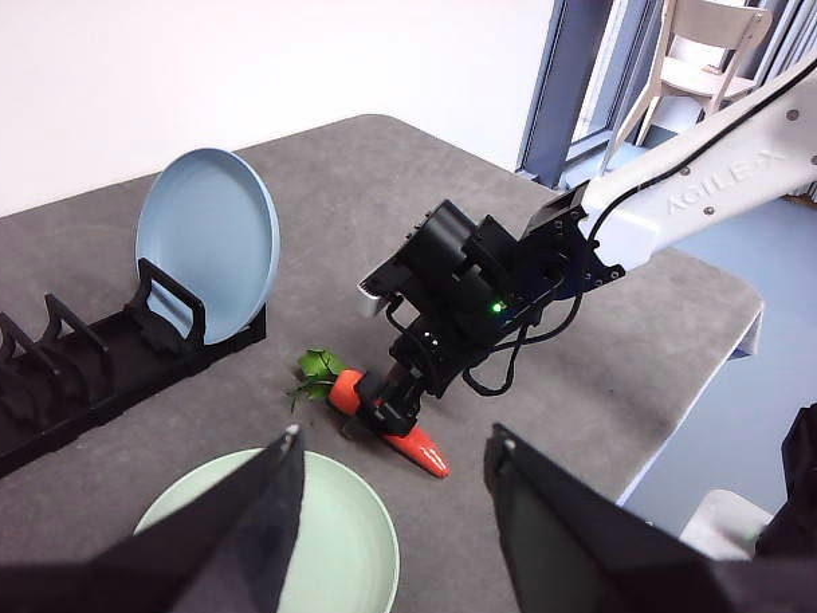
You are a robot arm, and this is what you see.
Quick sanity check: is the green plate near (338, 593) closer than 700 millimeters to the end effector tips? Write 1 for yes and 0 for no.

1

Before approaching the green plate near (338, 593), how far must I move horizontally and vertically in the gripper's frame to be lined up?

left 45 millimeters and down 281 millimeters

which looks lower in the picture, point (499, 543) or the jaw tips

point (499, 543)

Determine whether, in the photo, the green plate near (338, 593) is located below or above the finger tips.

below

